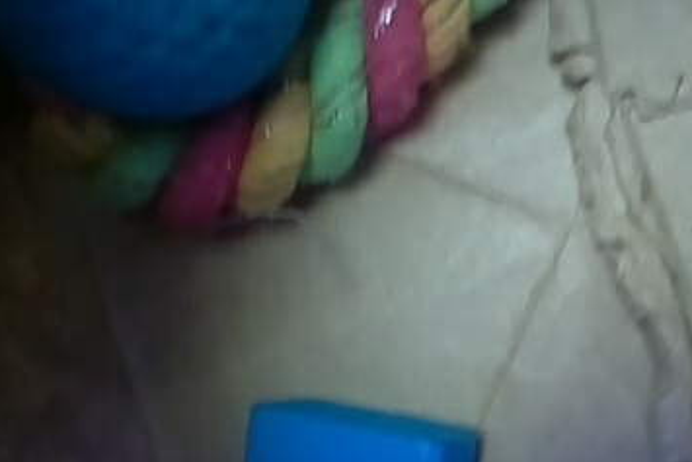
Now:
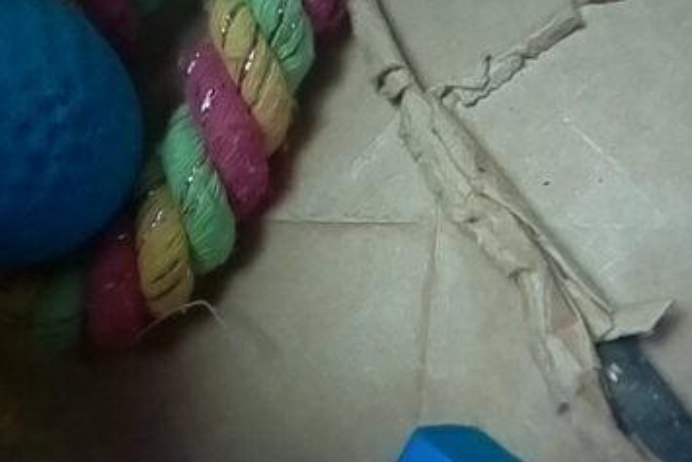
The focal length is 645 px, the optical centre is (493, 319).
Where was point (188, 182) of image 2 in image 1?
[337, 92]
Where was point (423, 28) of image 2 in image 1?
[622, 16]
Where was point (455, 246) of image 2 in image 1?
[584, 258]
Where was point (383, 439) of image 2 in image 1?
[443, 418]
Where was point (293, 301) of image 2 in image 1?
[390, 246]
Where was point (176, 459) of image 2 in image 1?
[208, 363]
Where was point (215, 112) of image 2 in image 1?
[392, 29]
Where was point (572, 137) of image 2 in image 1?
out of view
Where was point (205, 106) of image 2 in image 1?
[385, 19]
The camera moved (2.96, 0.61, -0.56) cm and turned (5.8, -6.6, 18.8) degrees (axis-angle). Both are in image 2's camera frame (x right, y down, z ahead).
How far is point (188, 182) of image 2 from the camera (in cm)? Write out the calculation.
Match in image 1: (337, 92)
Lens distortion: small
With the camera's turn undone = (337, 92) rotated by (-5.8, 6.6, -18.8) degrees = (365, 214)
Disparity in x = 365 - 188 = 177 px
Pixels from centre = 365 - 493 = -128 px
Depth = (focal length * move right - pixels from centre * move ahead) / disparity = (645 * 2.96 - (-128) * (-0.56)) / 177 = (1909.2 - 71.68) / 177 = 1837.52 / 177 = 10.4 cm
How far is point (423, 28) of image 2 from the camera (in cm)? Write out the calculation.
Match in image 1: (622, 16)
Lens distortion: small
With the camera's turn undone = (622, 16) rotated by (-5.8, 6.6, -18.8) degrees = (599, 50)
Disparity in x = 599 - 423 = 176 px
Pixels from centre = 599 - 493 = 106 px
Depth = (focal length * move right - pixels from centre * move ahead) / disparity = (645 * 2.96 - 106 * (-0.56)) / 176 = (1909.2 - (-59.36)) / 176 = 1968.56 / 176 = 11.2 cm
